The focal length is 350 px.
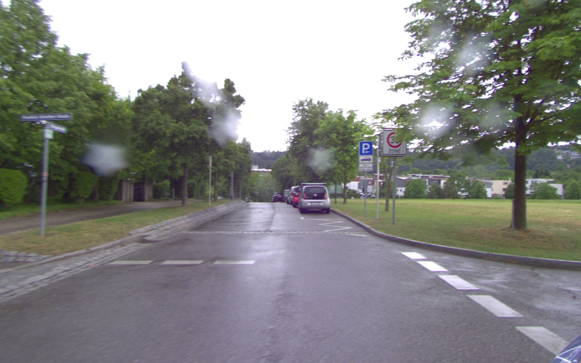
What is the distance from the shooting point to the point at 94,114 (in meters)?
17.4

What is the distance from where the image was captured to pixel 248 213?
18.0 meters

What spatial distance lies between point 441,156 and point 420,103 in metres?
1.41

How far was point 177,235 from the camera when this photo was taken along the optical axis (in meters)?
9.65

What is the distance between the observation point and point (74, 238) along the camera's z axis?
7.76 metres

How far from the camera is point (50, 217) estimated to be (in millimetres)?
12976

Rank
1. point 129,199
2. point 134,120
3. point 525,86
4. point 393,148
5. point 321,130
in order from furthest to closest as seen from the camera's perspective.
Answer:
1. point 321,130
2. point 129,199
3. point 134,120
4. point 393,148
5. point 525,86

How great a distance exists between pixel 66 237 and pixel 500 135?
1141 centimetres

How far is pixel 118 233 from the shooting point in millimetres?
8839

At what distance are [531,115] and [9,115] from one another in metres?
17.5

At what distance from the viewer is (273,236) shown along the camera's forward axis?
9550 millimetres

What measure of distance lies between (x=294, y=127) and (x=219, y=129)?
20.9 metres

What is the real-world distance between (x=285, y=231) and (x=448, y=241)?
4.45m

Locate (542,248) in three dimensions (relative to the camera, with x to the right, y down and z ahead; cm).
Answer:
(526, 136, 747)

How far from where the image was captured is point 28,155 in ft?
45.2

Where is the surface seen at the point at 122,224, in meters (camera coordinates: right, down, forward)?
(-4.70, 1.17, 9.74)

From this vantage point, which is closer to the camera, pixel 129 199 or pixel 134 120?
pixel 134 120

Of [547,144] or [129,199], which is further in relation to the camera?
[129,199]

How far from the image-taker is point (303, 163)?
138 feet

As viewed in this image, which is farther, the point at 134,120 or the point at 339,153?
the point at 339,153

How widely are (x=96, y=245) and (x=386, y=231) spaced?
24.0 ft

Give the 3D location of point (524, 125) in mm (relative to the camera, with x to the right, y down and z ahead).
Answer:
(6102, -1406, 9317)

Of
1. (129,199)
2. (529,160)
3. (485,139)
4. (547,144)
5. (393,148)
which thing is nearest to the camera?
(547,144)
